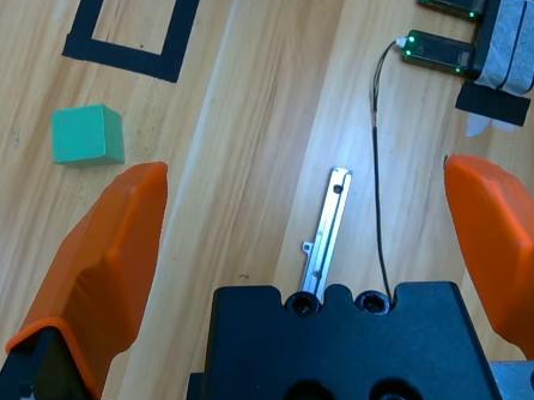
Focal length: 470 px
### If you guide a person sharing the camera's view toward the green cube at pixel (88, 133) by clock directions, with 12 straight ahead, is it closer to 9 o'clock or 3 o'clock?
9 o'clock

### Rotate the picture 90 degrees anticlockwise: which edge, top or bottom, is the green cube at pixel (88, 133) now closer to?
bottom

